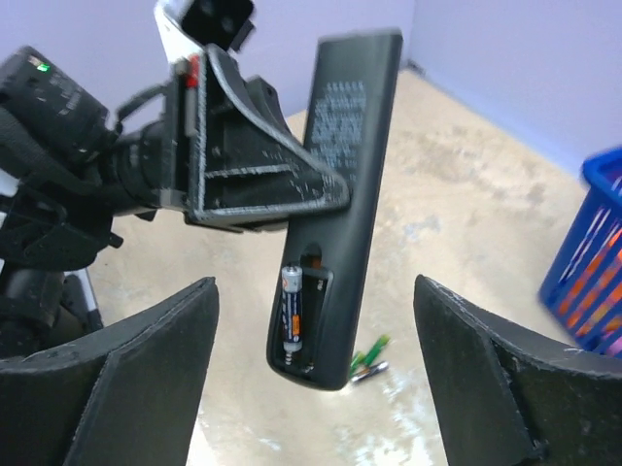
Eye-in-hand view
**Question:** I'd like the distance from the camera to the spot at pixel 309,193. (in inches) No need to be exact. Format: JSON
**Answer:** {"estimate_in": 7}

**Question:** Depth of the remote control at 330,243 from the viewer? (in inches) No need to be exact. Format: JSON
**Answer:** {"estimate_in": 7}

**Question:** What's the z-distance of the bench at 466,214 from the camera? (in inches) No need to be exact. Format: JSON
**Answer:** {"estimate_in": 22}

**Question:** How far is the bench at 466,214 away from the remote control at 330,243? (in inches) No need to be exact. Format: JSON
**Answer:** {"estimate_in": 17}

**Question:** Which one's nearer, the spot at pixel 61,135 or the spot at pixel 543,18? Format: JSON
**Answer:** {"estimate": "spot at pixel 61,135"}

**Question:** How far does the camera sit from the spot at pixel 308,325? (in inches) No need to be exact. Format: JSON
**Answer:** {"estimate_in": 7}

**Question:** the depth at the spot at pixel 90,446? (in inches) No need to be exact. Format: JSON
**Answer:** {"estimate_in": 3}

